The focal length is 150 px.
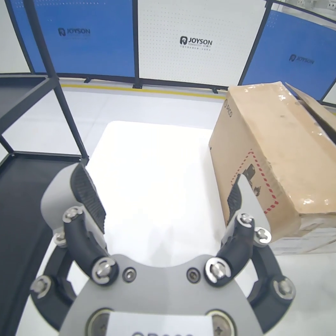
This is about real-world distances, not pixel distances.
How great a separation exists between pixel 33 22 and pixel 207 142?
0.555 meters

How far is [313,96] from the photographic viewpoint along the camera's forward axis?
232.0 centimetres

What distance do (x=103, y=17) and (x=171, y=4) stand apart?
76.5 cm

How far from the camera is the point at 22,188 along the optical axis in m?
0.559

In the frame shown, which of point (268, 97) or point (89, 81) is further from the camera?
point (89, 81)

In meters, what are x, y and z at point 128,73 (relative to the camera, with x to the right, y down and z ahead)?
(-0.546, -1.312, 2.055)

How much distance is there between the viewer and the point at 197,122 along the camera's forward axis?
1761mm

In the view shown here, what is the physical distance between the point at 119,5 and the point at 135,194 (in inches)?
87.62

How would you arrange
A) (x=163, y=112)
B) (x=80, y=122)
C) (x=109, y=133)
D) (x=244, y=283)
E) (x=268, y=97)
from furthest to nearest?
1. (x=163, y=112)
2. (x=80, y=122)
3. (x=109, y=133)
4. (x=268, y=97)
5. (x=244, y=283)

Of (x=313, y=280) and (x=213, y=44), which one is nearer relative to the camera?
(x=313, y=280)

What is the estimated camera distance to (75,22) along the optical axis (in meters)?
1.587

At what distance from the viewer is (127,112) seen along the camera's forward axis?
1.746 metres

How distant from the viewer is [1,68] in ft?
5.921

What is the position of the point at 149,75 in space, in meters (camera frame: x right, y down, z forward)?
(-0.252, -1.287, 2.093)

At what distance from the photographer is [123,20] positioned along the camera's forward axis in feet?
5.292

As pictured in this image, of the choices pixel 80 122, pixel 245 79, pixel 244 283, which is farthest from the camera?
pixel 245 79

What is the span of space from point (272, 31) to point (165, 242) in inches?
104.63

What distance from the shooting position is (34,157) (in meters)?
0.655

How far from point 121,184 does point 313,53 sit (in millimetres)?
3039

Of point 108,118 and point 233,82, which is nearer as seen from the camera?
point 108,118

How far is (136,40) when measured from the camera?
5.819ft

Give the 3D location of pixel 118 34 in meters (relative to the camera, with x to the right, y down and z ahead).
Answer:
(-0.592, -1.591, 1.714)

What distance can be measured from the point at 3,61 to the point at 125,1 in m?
1.807
